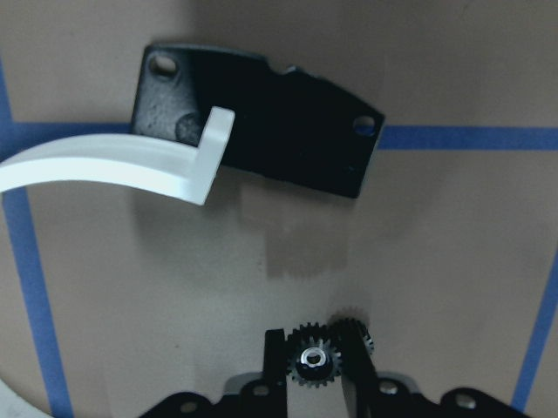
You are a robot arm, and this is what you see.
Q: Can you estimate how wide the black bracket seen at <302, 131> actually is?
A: roughly 37 millimetres
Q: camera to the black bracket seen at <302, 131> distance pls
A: roughly 150 millimetres
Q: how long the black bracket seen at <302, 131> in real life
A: roughly 88 millimetres
